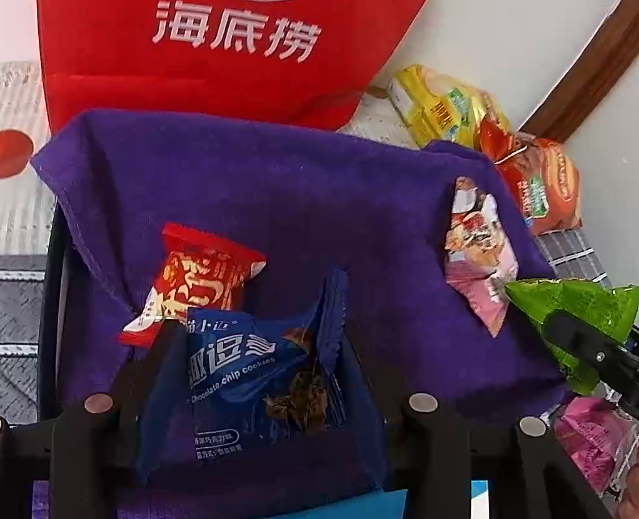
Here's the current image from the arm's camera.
Query: Tell me which of pixel [205, 65] and pixel [208, 486] sits nearer to the lens.
A) pixel [208, 486] B) pixel [205, 65]
Result: A)
Query: Given 30 centimetres, is pixel [241, 508] nearer the camera than that?
A) Yes B) No
Result: A)
Query: What's the range from the camera to pixel [354, 27]?
A) 20 centimetres B) 64 centimetres C) 36 centimetres
Result: A)
